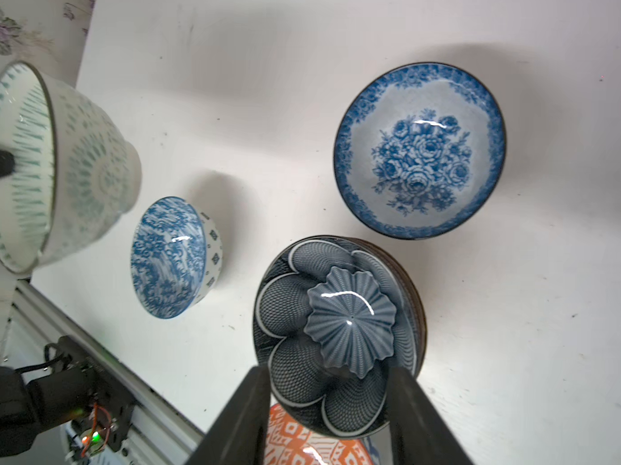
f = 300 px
Okay so which is closer to the fingers, the blue-white floral bowl at (419, 143) or the blue floral bowl at (339, 312)? Answer in a sentence. Answer: Between the blue-white floral bowl at (419, 143) and the blue floral bowl at (339, 312), the closer to the fingers is the blue floral bowl.
